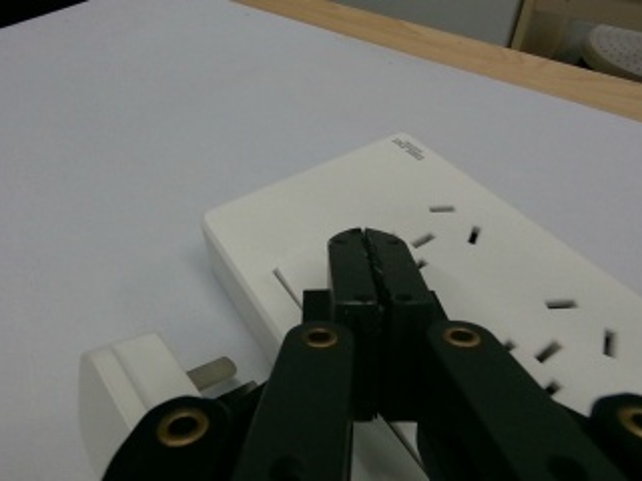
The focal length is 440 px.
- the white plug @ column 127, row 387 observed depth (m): 0.07
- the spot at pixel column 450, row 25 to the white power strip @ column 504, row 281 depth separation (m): 1.13
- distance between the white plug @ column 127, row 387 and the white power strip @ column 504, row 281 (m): 0.09
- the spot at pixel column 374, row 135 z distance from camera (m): 0.21
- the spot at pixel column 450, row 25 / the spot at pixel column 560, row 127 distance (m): 1.20
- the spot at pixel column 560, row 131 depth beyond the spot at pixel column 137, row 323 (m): 0.07
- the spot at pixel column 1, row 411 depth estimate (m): 0.12
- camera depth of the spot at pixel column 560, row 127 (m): 0.21
